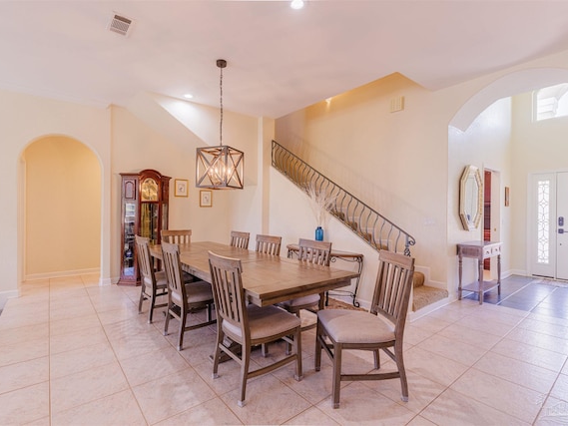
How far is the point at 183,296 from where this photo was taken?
2.80m

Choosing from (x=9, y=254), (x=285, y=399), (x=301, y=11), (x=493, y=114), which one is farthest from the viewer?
(x=493, y=114)

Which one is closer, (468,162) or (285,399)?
(285,399)

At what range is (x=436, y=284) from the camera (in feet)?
14.8

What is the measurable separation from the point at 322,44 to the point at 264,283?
8.43ft

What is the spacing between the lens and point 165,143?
553cm

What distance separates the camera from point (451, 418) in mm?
1993

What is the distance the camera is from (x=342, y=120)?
232 inches

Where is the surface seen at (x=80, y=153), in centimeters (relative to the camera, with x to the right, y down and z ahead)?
(-406, -119, 559)

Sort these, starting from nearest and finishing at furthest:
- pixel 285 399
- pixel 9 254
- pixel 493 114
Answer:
pixel 285 399 → pixel 9 254 → pixel 493 114

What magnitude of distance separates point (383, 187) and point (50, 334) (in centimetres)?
514

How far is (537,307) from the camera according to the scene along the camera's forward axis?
4.28m

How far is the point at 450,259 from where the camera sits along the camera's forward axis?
14.7 ft

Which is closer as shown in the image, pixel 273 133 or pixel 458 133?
pixel 458 133

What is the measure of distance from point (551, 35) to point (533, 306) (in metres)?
3.51

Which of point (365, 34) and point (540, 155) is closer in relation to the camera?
point (365, 34)

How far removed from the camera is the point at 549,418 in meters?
2.04

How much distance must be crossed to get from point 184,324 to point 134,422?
1.01 meters

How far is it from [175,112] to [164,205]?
66.0 inches

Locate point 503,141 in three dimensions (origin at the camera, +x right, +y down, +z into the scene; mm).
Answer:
(4452, -1465, 6073)

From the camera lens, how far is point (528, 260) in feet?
20.5

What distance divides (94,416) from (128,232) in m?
3.54

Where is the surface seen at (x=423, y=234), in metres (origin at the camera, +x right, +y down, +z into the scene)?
(2.21, 0.35, 4.68)
